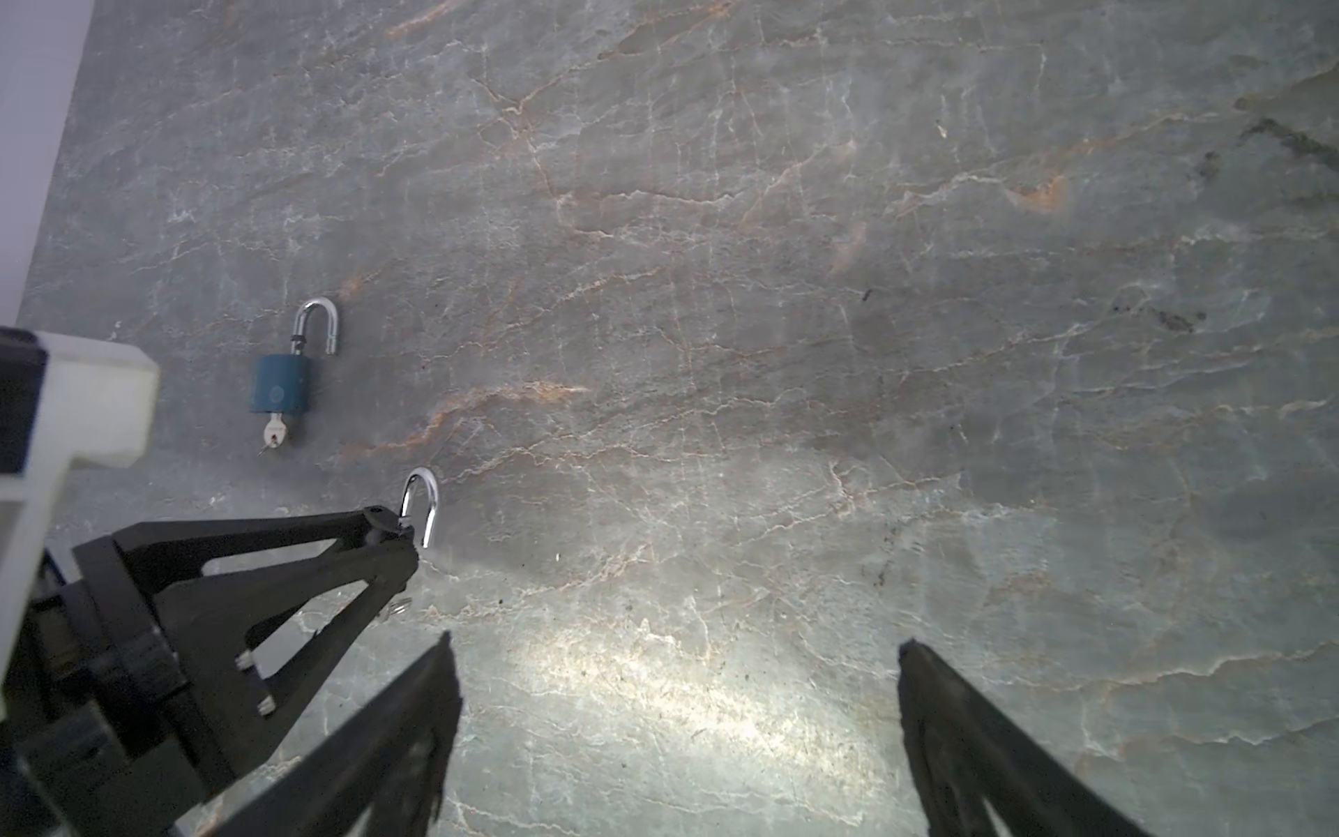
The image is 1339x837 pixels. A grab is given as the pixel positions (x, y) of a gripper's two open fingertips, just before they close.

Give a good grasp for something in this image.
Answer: [[250, 372], [334, 375]]

